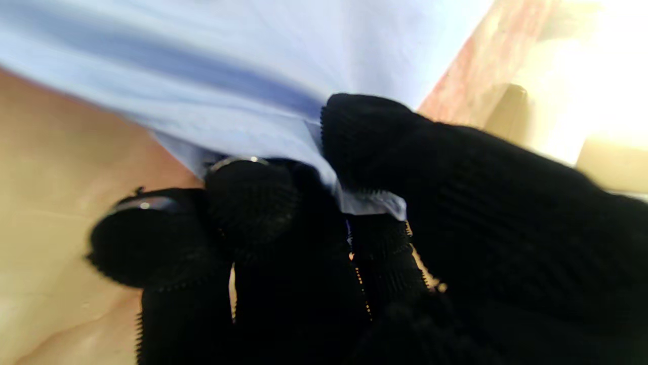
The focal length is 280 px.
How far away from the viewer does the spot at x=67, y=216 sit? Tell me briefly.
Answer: 8.7 cm from the camera.
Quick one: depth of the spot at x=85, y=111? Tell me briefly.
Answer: I'd say 8.3 cm.
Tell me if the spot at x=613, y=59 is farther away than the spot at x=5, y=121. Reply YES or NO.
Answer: YES.
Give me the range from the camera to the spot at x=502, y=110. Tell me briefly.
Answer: It's 47.7 cm away.
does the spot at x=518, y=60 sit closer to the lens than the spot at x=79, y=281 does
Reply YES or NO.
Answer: NO.
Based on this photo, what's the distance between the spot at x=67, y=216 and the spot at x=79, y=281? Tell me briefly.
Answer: Approximately 2.7 cm.
